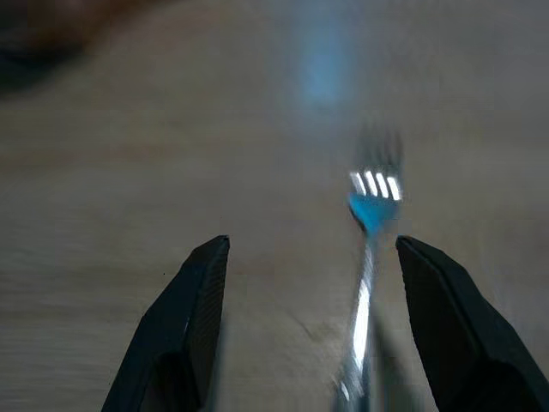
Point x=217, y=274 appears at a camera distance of 89 mm.
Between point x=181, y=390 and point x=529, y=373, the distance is 63 mm.
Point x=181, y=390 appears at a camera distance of 67 mm.
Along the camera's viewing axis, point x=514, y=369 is 61 mm out.
